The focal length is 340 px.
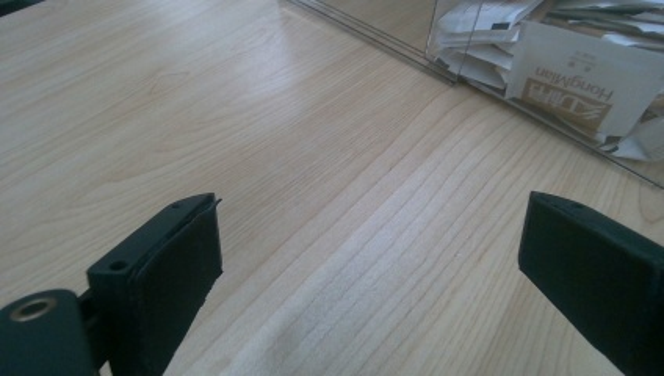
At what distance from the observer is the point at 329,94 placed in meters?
0.23

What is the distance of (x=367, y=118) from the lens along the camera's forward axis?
0.710 ft

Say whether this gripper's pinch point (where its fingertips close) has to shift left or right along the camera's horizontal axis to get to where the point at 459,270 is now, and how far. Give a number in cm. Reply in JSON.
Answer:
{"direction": "right", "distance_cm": 5.1}

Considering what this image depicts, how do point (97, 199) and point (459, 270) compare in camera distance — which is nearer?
point (459, 270)

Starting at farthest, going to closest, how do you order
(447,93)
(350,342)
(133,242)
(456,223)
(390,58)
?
1. (390,58)
2. (447,93)
3. (456,223)
4. (350,342)
5. (133,242)

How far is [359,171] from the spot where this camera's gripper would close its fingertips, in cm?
8.2

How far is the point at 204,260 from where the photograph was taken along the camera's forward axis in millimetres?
84

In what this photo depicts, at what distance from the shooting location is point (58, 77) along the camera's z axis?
9.68 inches

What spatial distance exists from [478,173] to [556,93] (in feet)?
0.20

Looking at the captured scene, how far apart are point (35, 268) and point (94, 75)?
0.490 ft

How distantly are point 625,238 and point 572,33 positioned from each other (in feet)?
0.47

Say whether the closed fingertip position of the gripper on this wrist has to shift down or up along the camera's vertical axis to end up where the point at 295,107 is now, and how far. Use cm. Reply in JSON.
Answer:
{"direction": "up", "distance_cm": 6.1}

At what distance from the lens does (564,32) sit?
0.17 meters

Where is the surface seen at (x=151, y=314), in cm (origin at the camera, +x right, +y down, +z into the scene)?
(-3.4, 2.4, 6.3)

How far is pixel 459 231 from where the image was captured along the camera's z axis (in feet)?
0.56

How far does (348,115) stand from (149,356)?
180mm

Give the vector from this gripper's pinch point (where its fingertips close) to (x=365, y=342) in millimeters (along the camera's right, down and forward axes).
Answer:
(5, 58, 31)

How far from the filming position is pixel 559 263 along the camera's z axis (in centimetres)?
7.9

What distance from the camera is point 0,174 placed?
19.7cm

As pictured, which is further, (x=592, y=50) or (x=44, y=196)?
(x=44, y=196)

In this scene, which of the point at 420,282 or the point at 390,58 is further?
the point at 390,58

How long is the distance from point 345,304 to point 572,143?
0.17 metres

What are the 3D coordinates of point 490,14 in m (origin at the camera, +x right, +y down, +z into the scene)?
(0.092, -0.100, 0.195)

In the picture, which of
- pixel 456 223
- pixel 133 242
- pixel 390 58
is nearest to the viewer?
pixel 133 242

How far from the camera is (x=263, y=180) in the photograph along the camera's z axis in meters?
0.19

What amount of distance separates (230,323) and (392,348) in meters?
0.07

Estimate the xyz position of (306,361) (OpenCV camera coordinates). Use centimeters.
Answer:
(-1.1, 7.2, 14.1)
